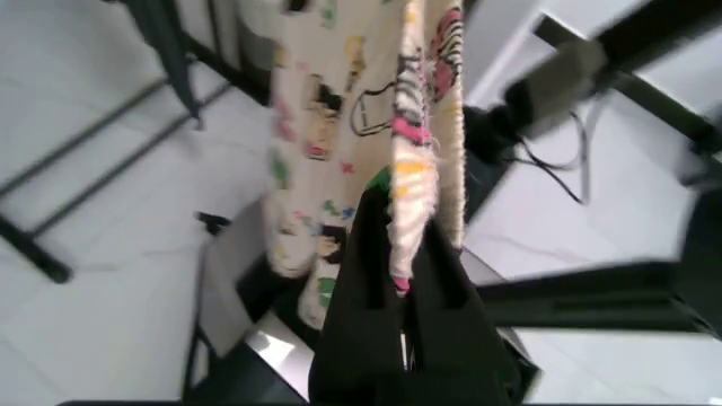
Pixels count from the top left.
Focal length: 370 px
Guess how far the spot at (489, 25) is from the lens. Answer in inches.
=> 37.5 inches.
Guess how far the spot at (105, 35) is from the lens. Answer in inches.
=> 45.0 inches.
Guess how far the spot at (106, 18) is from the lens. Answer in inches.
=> 46.0 inches.
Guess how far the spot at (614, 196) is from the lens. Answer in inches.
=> 51.0 inches.
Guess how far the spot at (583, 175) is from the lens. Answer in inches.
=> 52.2 inches.
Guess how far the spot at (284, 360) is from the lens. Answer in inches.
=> 17.3 inches.
